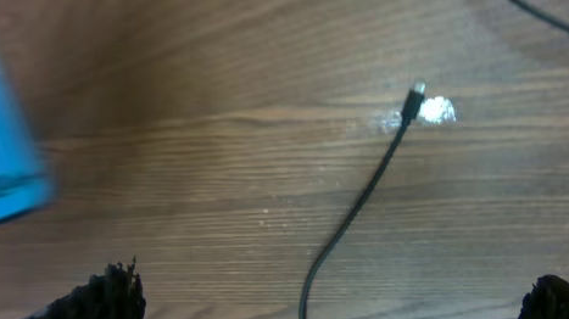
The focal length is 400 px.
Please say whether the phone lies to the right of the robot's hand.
no

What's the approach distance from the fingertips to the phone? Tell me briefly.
58 millimetres along the approach axis.

